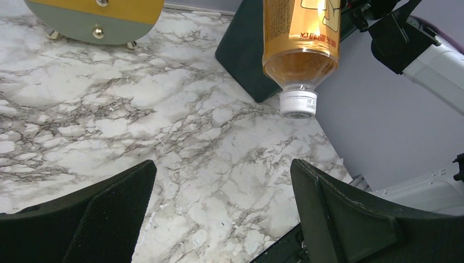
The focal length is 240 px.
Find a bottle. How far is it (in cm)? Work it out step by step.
Pixel: (302, 21)
Endpoints: (262, 58), (338, 59)
Size in the image = √((338 − 262)² + (59 − 58)²) = 76 px
Actual size ≈ 6.2 cm
Depth = focal length × actual size / size in the image = 240 × 6.2 / 76 = 19.6 cm
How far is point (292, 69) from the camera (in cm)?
19.7
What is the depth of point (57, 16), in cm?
43.1
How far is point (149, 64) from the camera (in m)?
0.582
